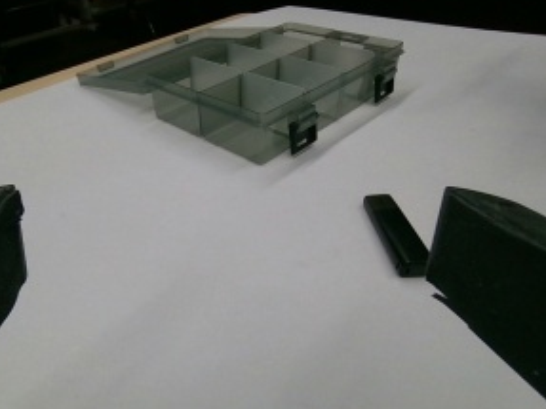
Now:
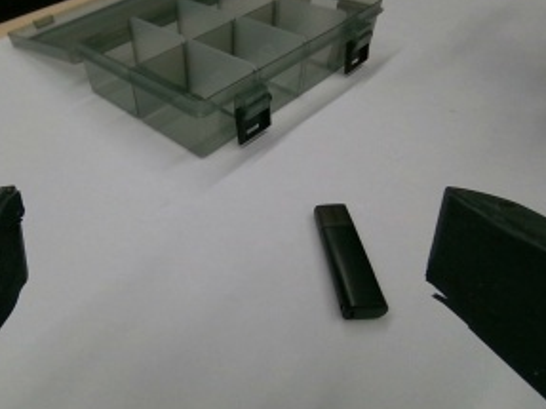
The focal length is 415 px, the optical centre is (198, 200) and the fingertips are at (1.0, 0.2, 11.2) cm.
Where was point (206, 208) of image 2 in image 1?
[269, 201]
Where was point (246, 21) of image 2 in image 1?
[290, 59]
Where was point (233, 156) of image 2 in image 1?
[286, 164]
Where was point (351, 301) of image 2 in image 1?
[405, 259]
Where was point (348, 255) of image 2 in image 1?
[397, 228]
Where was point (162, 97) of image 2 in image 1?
[228, 114]
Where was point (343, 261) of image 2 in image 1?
[393, 232]
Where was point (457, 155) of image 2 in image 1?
[480, 163]
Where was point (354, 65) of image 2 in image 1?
[382, 96]
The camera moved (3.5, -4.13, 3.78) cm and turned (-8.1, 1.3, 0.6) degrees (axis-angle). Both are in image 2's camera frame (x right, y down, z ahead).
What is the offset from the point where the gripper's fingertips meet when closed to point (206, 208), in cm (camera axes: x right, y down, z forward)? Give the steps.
Same point in image 1: (269, 201)
Lens distortion: small
Without the rotation = (269, 201) rotated by (8.1, -1.3, -0.6) degrees = (260, 141)
Shift in y = 141 - 208 = -67 px
Pixels from centre = 141 - 200 = -59 px
Depth = (focal length * move down - pixels from centre * move ahead) / shift = (415 * (-4.13) - (-59) * 3.78) / (-67) = (-1713.95 - (-223.02)) / (-67) = -1490.93 / (-67) = 22.3 cm
Right of the camera = (x - centre x) * depth / focal length = (206 - 198) * 22.3 / 415 = 0.4 cm
Down from the camera = (y - centre y) * depth / focal length = (208 - 200) * 22.3 / 415 = 0.4 cm
Offset = (right, down, depth) - fingertips = (0.4, 0.4, 22.3) - (1.0, 0.2, 11.2) = (-0.6, 0.2, 11.1) cm
Would closing now pinch that exact spot? no
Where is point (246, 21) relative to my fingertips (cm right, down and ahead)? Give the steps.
Same point in image 1: (290, 59)
Lens distortion: small
Without the rotation = (290, 59) rotated by (8.1, -1.3, -0.6) degrees = (284, -10)
Shift in x = 284 - 246 = 38 px
Pixels from centre = 284 - 198 = 86 px
Depth = (focal length * move right - pixels from centre * move ahead) / shift = (415 * 3.5 - 86 * 3.78) / 38 = (1452.5 - 325.08) / 38 = 1127.42 / 38 = 29.7 cm
Right of the camera = (x - centre x) * depth / focal length = (246 - 198) * 29.7 / 415 = 3.4 cm
Down from the camera = (y - centre y) * depth / focal length = (21 - 200) * 29.7 / 415 = -12.8 cm
Offset = (right, down, depth) - fingertips = (3.4, -12.8, 29.7) - (1.0, 0.2, 11.2) = (2.4, -13.0, 18.5) cm
Would closing now pinch that exact spot? no
